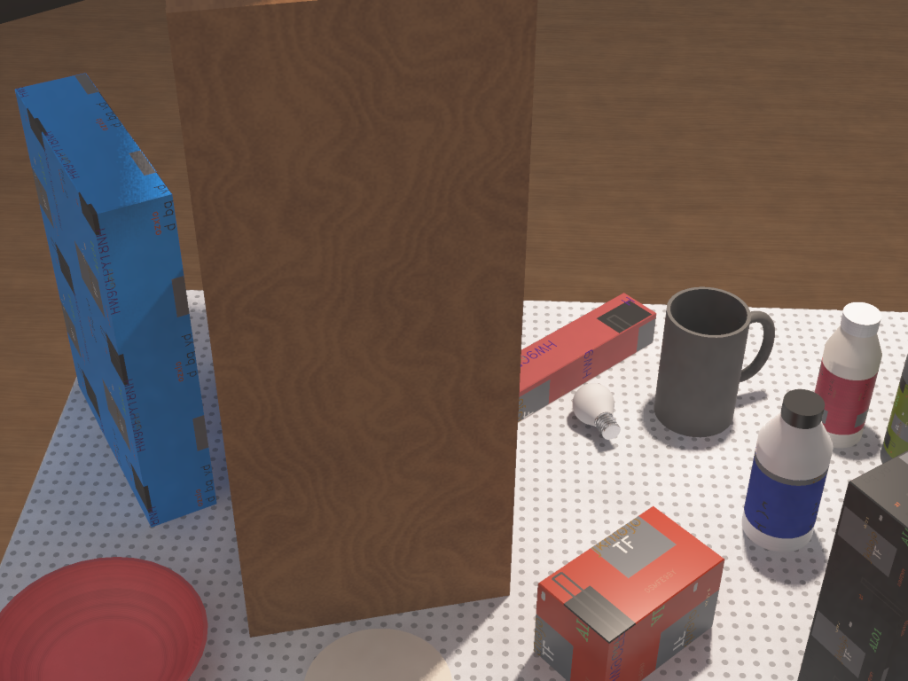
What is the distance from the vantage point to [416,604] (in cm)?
101.0

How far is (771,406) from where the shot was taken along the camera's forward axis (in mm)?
1196

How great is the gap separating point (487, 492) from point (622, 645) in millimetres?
138

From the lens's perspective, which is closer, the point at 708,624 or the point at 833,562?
the point at 833,562

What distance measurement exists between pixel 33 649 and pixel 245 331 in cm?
32.1

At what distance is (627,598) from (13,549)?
477mm

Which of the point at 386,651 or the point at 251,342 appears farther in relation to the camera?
the point at 386,651

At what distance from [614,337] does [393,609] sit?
0.344m

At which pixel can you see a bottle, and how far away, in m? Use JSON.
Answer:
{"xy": [788, 474], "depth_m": 1.012}

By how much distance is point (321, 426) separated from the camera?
0.883 m

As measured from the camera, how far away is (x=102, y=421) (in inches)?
45.08

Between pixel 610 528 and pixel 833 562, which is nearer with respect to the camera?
pixel 833 562

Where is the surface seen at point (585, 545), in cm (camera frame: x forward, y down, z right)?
(106.6, 16.0, 10.3)

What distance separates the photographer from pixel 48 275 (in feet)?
7.883

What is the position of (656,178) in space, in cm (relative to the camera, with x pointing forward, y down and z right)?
(266.5, -31.5, 39.5)

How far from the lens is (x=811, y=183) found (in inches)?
104.46

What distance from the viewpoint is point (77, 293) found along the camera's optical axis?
1055 millimetres

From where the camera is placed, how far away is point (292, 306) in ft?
2.689
